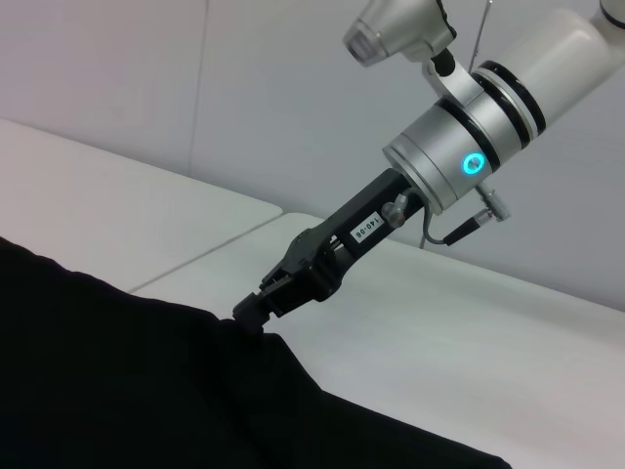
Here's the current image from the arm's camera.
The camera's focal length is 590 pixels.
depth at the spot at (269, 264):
68 cm
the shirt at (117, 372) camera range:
43 cm
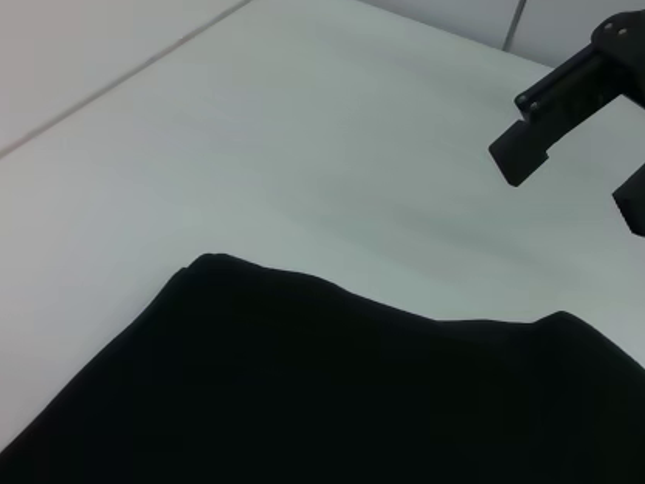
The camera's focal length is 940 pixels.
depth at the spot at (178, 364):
39 cm
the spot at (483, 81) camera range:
73 cm
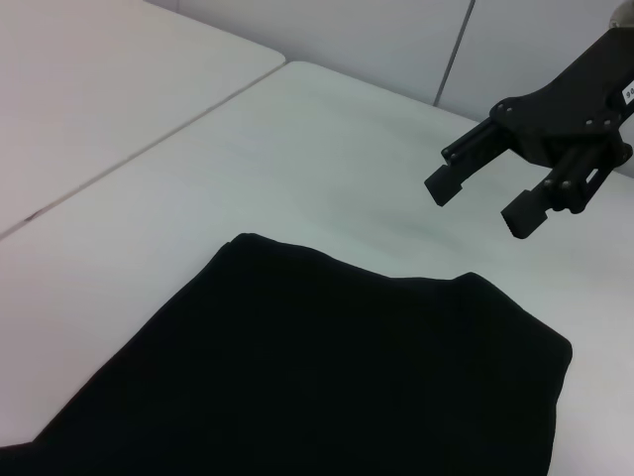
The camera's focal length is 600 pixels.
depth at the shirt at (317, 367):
37 cm
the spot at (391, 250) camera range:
50 cm
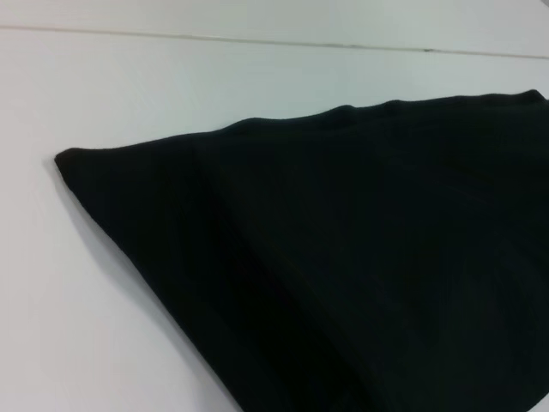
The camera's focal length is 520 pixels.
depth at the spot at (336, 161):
35 cm
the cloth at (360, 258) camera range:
29 cm
